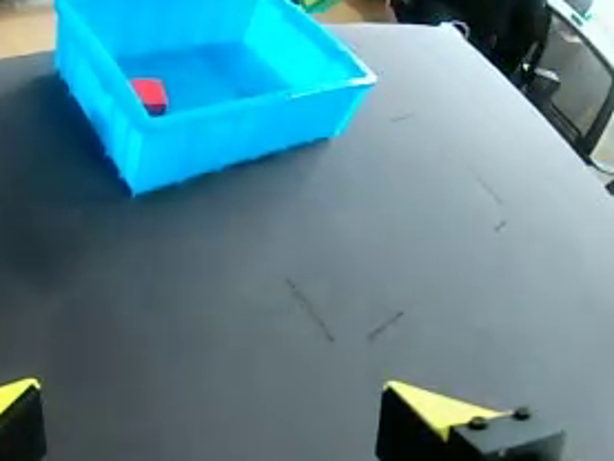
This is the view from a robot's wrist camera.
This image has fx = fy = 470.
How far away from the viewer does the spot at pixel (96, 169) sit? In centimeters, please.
The spot at pixel (96, 169) sits about 29.9 centimeters away.
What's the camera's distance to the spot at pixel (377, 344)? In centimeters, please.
Somewhere near 31.2 centimeters.
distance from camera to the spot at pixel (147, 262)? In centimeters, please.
The depth is 27.5 centimeters.
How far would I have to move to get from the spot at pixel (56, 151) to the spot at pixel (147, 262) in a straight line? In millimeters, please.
They're about 111 millimeters apart.
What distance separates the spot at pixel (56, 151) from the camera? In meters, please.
It's 0.294 meters away.
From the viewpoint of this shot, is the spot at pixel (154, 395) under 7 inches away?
No.
